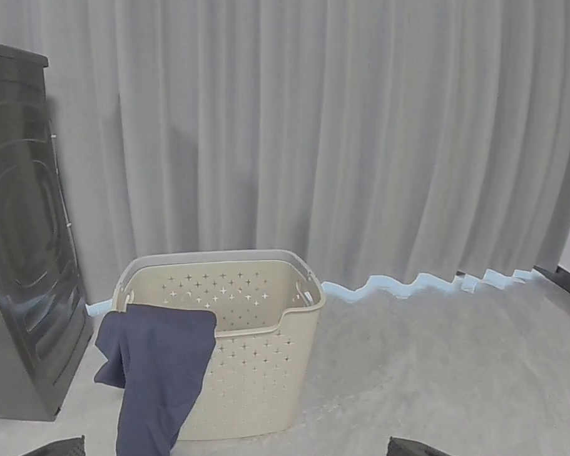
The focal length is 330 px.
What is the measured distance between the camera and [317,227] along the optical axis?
3.763 ft

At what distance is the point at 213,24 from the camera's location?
85.7 cm

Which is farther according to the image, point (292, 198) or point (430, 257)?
point (430, 257)

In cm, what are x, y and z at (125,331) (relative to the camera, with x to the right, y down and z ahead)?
(-24.1, 15.5, 43.8)

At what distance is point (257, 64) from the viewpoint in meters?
0.92

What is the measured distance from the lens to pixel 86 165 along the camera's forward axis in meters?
0.91

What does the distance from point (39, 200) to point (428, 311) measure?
1.33 metres

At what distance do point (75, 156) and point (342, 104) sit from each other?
851 millimetres

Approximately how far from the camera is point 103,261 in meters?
1.02

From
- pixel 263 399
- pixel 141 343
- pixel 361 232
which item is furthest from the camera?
pixel 361 232

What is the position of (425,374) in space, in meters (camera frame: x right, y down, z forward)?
(0.423, 0.411, 0.867)

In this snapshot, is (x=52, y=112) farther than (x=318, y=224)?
No

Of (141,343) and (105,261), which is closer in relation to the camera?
(141,343)

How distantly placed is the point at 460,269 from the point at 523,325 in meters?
0.37

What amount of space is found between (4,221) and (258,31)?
2.699 ft

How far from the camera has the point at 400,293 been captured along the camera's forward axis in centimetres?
132.9

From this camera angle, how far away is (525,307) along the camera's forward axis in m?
1.28

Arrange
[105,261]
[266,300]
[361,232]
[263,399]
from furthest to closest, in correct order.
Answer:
[361,232] → [105,261] → [266,300] → [263,399]

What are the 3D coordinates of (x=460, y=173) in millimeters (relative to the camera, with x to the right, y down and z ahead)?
(684, -222, 1227)

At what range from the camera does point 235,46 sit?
0.91 metres

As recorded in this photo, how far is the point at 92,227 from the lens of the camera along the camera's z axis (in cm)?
96.9

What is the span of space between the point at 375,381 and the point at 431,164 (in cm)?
77.6

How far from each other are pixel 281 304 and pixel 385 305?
23.88 inches
